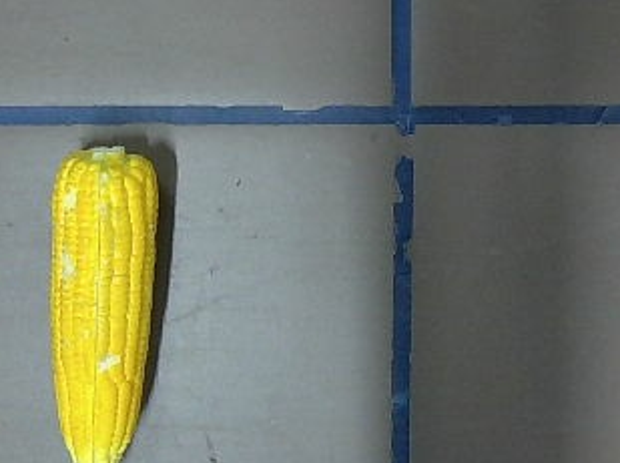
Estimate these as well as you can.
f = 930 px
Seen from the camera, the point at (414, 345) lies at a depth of 51 cm.
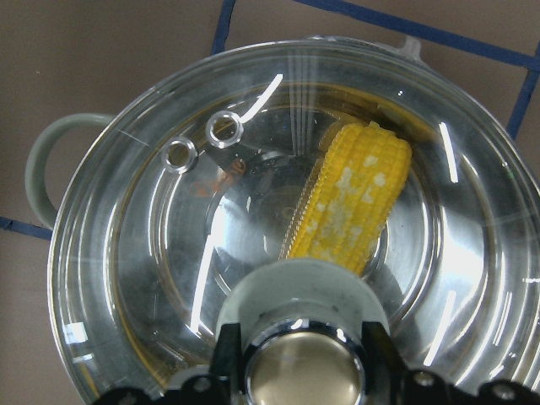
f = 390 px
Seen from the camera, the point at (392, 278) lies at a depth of 28 cm.
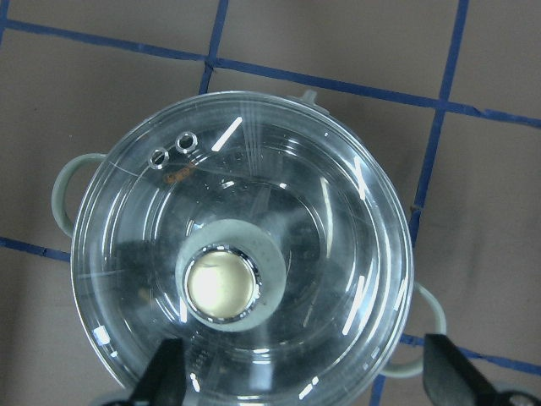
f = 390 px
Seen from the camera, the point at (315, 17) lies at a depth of 40 cm.
